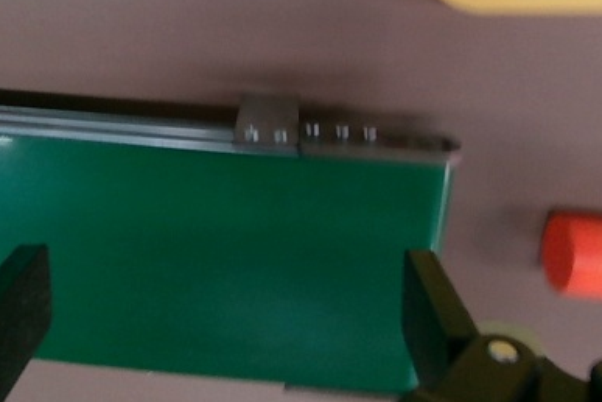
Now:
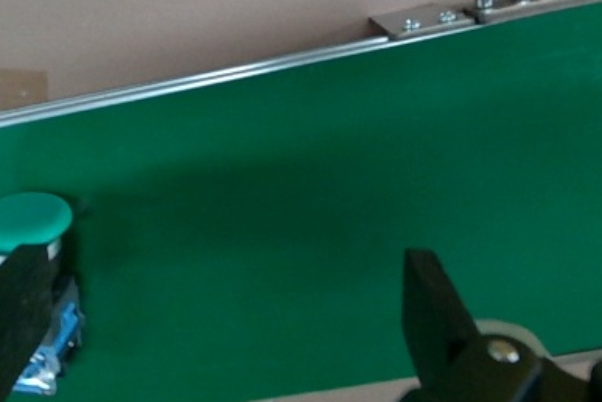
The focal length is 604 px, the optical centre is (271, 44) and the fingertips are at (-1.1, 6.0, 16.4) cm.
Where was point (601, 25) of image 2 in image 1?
[389, 178]
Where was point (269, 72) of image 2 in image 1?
[112, 142]
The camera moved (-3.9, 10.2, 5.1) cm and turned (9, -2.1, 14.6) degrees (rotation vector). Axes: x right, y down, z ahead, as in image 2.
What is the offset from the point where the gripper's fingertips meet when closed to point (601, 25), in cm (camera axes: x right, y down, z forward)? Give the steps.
Same point in image 1: (389, 178)
Lens distortion: small
Corrected for the turn = (389, 178) rotated by (-9, 2.1, -14.6) degrees = (462, 243)
Parallax in y = 243 − 25 = 218 px
Pixels from centre = 243 − 44 = 199 px
Depth = (focal length × move down − pixels from centre × move ahead) / parallax = (604 × 10.2 − 199 × 5.1) / 218 = (6160.8 − 1014.9) / 218 = 5145.9 / 218 = 23.6 cm
Right of the camera = (x − centre x) × depth / focal length = (601 − 271) × 23.6 / 604 = 12.9 cm
Down from the camera = (y − centre y) × depth / focal length = (25 − 44) × 23.6 / 604 = -0.7 cm
From the fingertips = (right, down, depth) − fingertips = (12.9, -0.7, 23.6) − (-1.1, 6.0, 16.4) = (14.0, -6.7, 7.2) cm
Would the fingertips close on that exact spot? no
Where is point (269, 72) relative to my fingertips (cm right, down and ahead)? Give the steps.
Same point in image 1: (112, 142)
Lens distortion: small
Corrected for the turn = (112, 142) rotated by (-9, 2.1, -14.6) degrees = (172, 277)
Parallax in y = 277 − 72 = 205 px
Pixels from centre = 277 − 44 = 233 px
Depth = (focal length × move down − pixels from centre × move ahead) / parallax = (604 × 10.2 − 233 × 5.1) / 205 = (6160.8 − 1188.3) / 205 = 4972.5 / 205 = 24.3 cm
Right of the camera = (x − centre x) × depth / focal length = (269 − 271) × 24.3 / 604 = -0.1 cm
Down from the camera = (y − centre y) × depth / focal length = (72 − 44) × 24.3 / 604 = 1.1 cm
From the fingertips = (right, down, depth) − fingertips = (-0.1, 1.1, 24.3) − (-1.1, 6.0, 16.4) = (1.0, -4.9, 7.9) cm
Would the fingertips close on that exact spot? no
